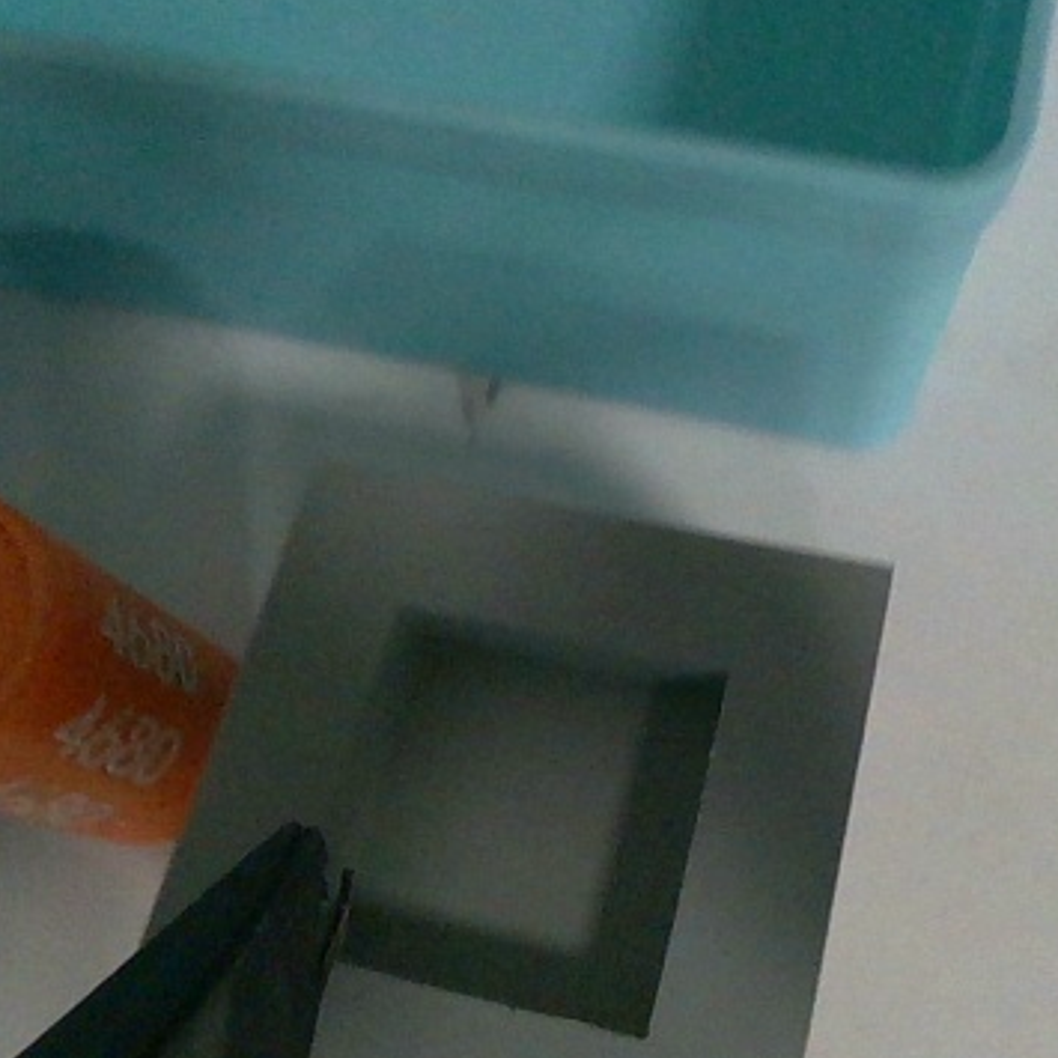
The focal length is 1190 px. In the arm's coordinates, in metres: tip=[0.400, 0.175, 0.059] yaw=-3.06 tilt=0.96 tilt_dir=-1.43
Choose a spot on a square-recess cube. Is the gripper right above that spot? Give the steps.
Square-recess cube: pixel (767, 734)
Where the gripper would land: (757, 923)
Error right in the image ~ 0.002 m
Error up in the image ~ 0.024 m
Image right, in the arm's axes = (cos(yaw), sin(yaw)) = (cos(-3.06), sin(-3.06)) = (-0.997, -0.082)
Image up, in the arm's axes = (-sin(yaw), cos(yaw)) = (0.082, -0.997)
Move = error right * image right + error up * image up = 0.002 * (-0.997, -0.082) + 0.024 * (0.082, -0.997) = (0.000, -0.024) m
Goal = tip + move = (0.400, 0.175) + (0.000, -0.024) = (0.400, 0.151) m
Length of the move = sqrt(0.000**2 + (-0.024)**2) = 0.024 m
Lined up (within 0.02 m)? 0.024 >= 0.02, so no
